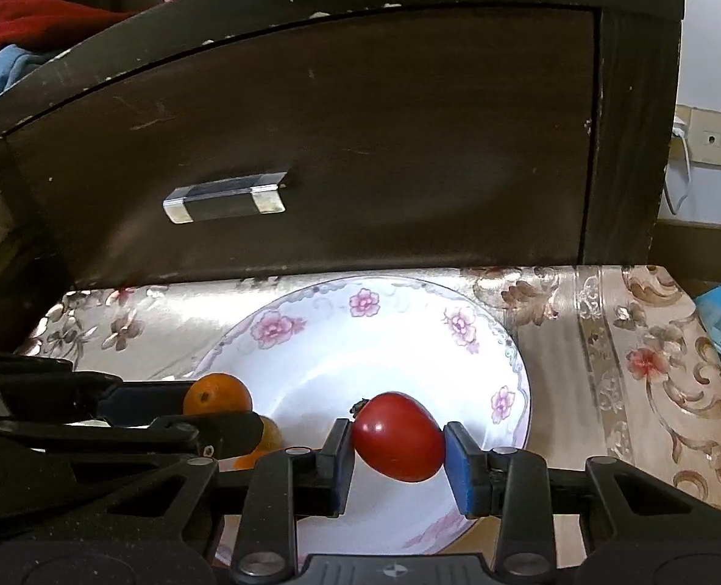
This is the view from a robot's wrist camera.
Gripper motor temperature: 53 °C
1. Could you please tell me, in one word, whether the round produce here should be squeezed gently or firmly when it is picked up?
Gently
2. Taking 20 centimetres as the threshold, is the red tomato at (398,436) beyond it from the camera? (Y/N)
N
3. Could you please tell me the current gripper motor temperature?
The gripper motor temperature is 53 °C.
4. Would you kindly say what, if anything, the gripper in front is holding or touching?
The gripper is holding a shiny red tomato between its fingertips.
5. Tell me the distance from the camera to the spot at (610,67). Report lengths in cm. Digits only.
18.7
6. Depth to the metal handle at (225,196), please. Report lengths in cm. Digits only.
27.6
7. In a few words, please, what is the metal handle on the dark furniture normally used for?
Pulling it open
